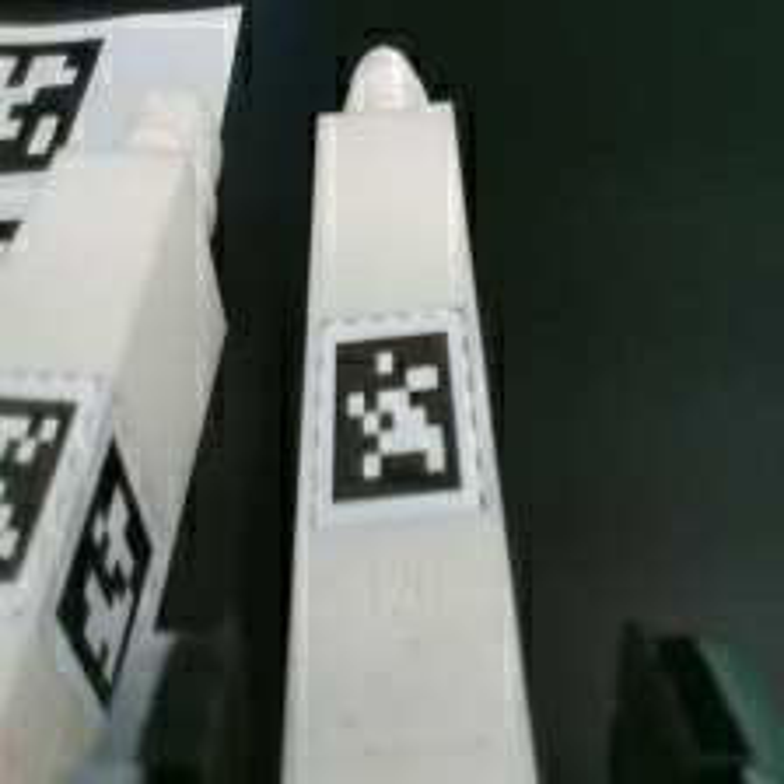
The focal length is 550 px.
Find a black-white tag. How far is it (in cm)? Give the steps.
Pixel: (397, 407)
Endpoints: (321, 423), (471, 408)
Size in pixels = sqrt((471 - 321)**2 + (423 - 408)**2) = 151 px
Real size ~ 2.3 cm
Depth = focal length * real size / size in pixels = 550 * 2.3 / 151 = 8.4 cm
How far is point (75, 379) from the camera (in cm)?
9.1
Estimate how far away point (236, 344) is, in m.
0.136
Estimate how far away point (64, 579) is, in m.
0.079
